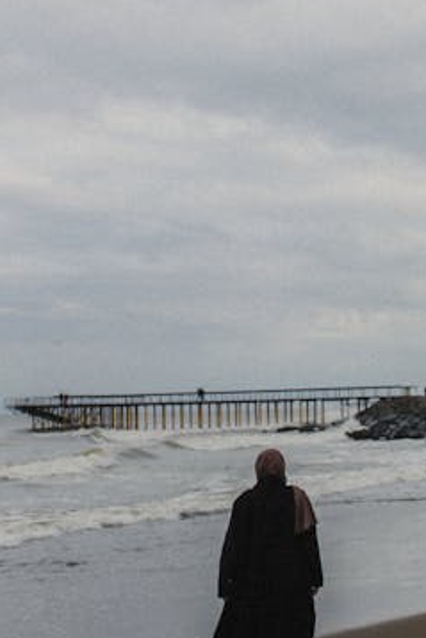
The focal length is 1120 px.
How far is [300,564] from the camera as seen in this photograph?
6.57 metres

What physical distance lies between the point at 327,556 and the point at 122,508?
276 inches

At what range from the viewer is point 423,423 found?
6683 cm

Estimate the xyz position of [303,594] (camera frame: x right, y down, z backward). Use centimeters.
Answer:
(53, 161, -652)

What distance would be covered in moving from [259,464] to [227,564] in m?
0.62

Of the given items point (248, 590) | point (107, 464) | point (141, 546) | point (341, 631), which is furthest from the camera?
point (107, 464)

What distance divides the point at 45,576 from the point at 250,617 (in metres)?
6.17

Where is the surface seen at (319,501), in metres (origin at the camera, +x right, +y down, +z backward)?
(2.01, 3.44, -20.98)

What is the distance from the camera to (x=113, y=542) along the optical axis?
50.0 feet

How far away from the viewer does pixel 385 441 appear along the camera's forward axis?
62270mm

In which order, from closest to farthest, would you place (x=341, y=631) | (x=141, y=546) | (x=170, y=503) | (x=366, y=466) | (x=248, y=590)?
(x=248, y=590)
(x=341, y=631)
(x=141, y=546)
(x=170, y=503)
(x=366, y=466)

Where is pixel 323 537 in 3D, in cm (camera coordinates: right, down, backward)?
(150, 298, -1520)

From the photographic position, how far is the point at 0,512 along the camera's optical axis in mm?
20519

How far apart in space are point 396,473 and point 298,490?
73.0ft

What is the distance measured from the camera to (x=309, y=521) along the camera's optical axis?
665 centimetres

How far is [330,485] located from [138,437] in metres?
53.5

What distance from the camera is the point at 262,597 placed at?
6.51 meters

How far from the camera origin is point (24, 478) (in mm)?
32233

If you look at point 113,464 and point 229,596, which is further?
point 113,464

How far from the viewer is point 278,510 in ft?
21.9

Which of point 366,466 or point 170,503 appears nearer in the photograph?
point 170,503

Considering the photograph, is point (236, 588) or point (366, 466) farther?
point (366, 466)

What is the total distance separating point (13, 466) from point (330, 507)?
18.5 meters
